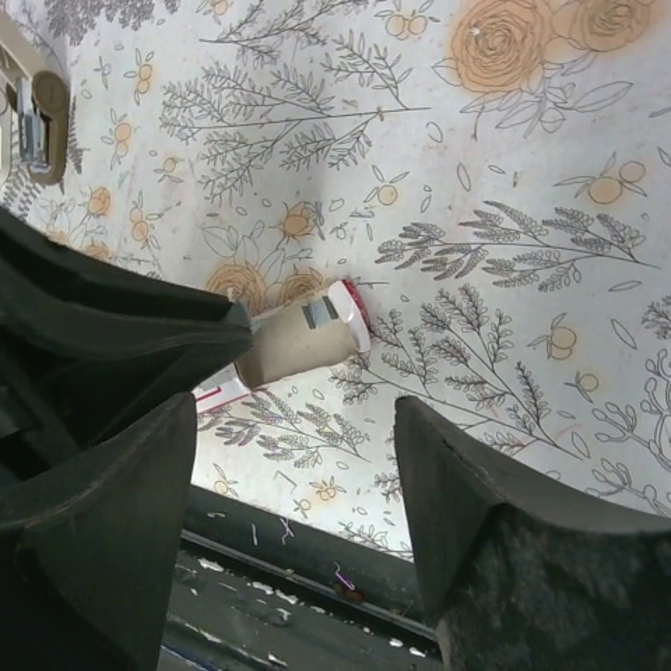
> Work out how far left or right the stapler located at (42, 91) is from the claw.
0.155 m left, roughly.
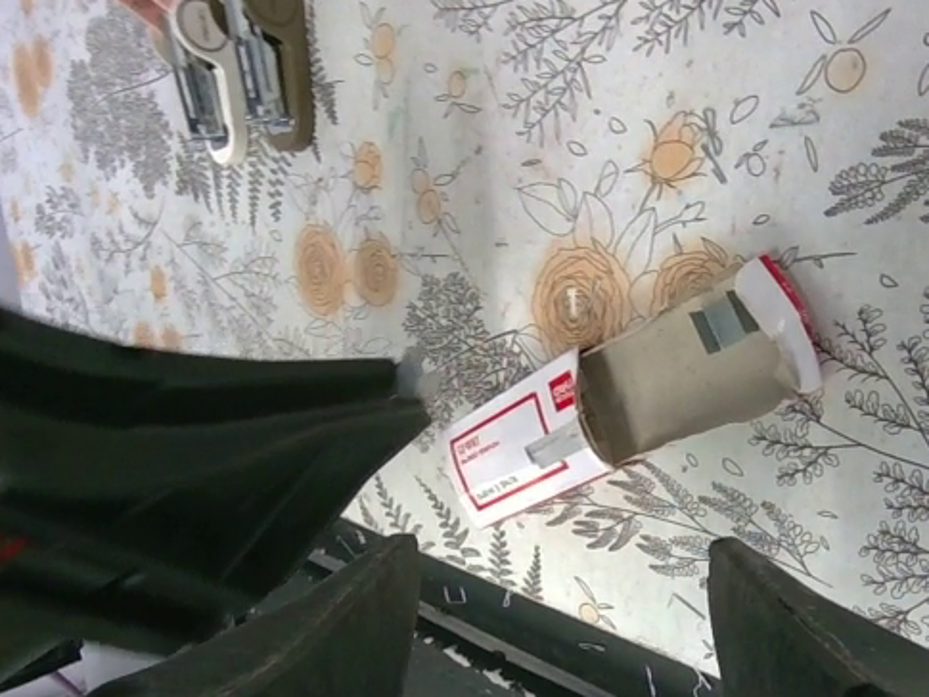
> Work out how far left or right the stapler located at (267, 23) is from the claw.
0.114 m left, roughly.
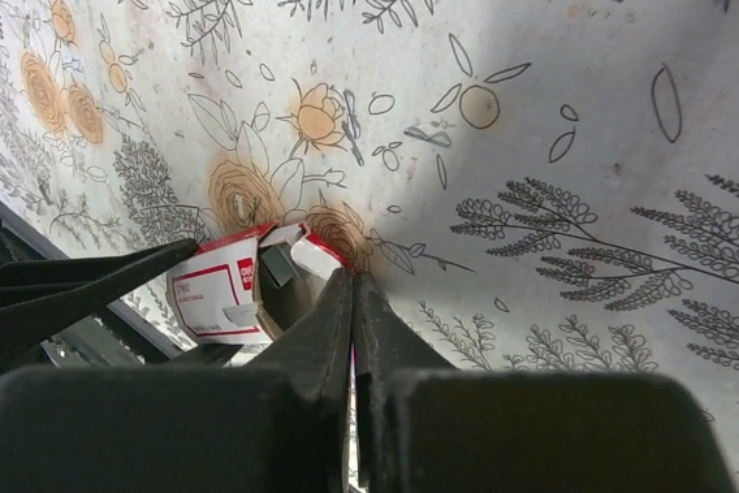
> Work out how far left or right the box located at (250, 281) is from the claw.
0.033 m left, roughly.
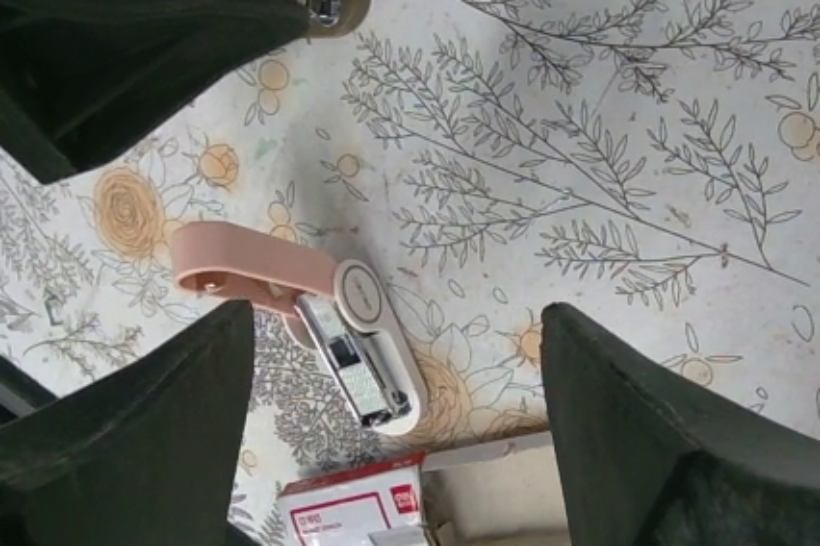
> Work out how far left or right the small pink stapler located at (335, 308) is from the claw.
0.021 m left, roughly.
